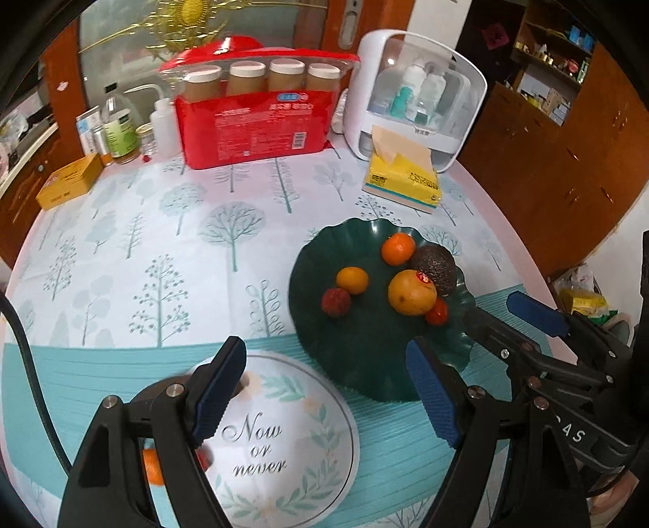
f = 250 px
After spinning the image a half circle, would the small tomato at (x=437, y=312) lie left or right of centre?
left
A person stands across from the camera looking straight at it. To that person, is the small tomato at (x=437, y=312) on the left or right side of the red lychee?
left
